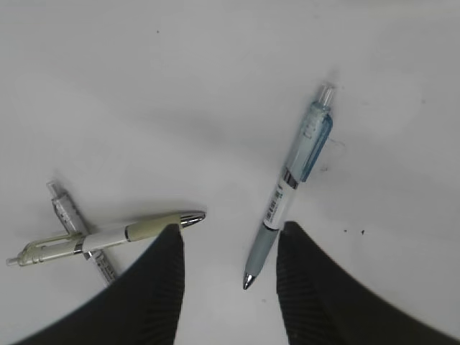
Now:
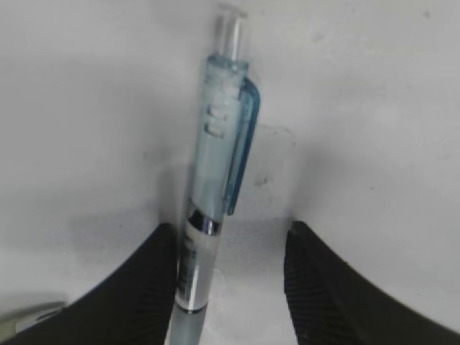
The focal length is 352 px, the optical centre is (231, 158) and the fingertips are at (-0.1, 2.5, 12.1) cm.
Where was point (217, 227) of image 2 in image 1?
[296, 184]
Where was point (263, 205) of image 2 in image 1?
[321, 181]
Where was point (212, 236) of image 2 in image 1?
[293, 188]
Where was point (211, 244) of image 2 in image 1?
[292, 192]
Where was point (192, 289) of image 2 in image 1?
[274, 216]
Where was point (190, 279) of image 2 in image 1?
[275, 209]
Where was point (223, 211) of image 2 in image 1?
[300, 178]
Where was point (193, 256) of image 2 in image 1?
[280, 197]
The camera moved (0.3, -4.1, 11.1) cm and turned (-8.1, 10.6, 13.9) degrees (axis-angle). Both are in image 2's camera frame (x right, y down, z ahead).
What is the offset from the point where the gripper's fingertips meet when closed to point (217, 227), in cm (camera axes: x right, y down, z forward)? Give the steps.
Match in image 1: (296, 184)
Lens distortion: small
Corrected for the turn = (296, 184) rotated by (8.1, -10.6, -13.9) degrees = (229, 126)
Disparity in y = 126 - 227 = -101 px
Pixels from centre = 126 - 158 = -32 px
Depth = (focal length * move down - pixels from centre * move ahead) / disparity = (352 * (-4.1) - (-32) * 11.1) / (-101) = (-1443.2 - (-355.2)) / (-101) = -1088 / (-101) = 10.8 cm
Right of the camera = (x - centre x) * depth / focal length = (217 - 231) * 10.8 / 352 = -0.4 cm
Down from the camera = (y - centre y) * depth / focal length = (227 - 158) * 10.8 / 352 = 2.1 cm
From the fingertips = (right, down, depth) - fingertips = (-0.4, 2.1, 10.8) - (-0.1, 2.5, 12.1) = (-0.3, -0.4, -1.3) cm
Between the fingers? maybe
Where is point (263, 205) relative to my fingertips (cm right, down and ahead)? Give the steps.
Match in image 1: (321, 181)
Lens distortion: small
Corrected for the turn = (321, 181) rotated by (8.1, -10.6, -13.9) degrees = (252, 118)
Disparity in y = 118 - 205 = -87 px
Pixels from centre = 118 - 158 = -40 px
Depth = (focal length * move down - pixels from centre * move ahead) / disparity = (352 * (-4.1) - (-40) * 11.1) / (-87) = (-1443.2 - (-444)) / (-87) = -999.2 / (-87) = 11.5 cm
Right of the camera = (x - centre x) * depth / focal length = (263 - 231) * 11.5 / 352 = 1.0 cm
Down from the camera = (y - centre y) * depth / focal length = (205 - 158) * 11.5 / 352 = 1.5 cm
From the fingertips = (right, down, depth) - fingertips = (1.0, 1.5, 11.5) - (-0.1, 2.5, 12.1) = (1.1, -1.0, -0.6) cm
Between the fingers? maybe
